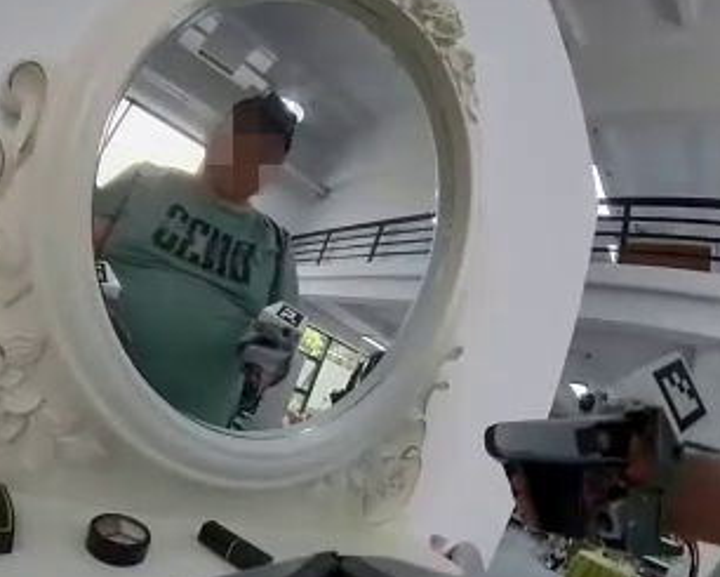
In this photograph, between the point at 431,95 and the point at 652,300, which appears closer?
the point at 431,95

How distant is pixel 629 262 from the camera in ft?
9.88

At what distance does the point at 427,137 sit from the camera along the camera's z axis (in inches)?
22.91

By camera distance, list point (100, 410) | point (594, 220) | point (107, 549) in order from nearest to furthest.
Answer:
point (107, 549) → point (100, 410) → point (594, 220)

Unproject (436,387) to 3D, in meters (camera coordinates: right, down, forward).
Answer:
(0.120, 0.149, 0.532)

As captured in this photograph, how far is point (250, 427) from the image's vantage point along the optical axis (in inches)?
14.17

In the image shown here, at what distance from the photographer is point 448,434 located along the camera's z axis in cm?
58.3

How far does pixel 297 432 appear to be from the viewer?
1.307 feet

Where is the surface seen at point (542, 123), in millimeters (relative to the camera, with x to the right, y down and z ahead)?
(434, -410, 825)

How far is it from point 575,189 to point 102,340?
48.56 inches

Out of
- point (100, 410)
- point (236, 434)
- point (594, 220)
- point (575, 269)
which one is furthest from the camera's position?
point (594, 220)

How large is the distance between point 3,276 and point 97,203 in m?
0.09

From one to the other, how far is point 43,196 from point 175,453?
0.24 metres

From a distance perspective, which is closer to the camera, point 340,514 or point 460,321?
point 340,514

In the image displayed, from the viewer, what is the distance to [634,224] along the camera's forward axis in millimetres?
3158

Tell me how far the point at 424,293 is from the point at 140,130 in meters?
0.42

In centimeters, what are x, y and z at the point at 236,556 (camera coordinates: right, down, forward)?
(-11.0, 23.7, 24.6)

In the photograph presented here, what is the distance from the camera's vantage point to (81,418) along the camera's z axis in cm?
22.6

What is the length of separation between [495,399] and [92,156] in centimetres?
76.6

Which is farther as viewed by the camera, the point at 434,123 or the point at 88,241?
the point at 434,123

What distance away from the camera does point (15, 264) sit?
19.9 cm

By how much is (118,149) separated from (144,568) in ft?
1.13

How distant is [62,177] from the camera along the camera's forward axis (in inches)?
8.63
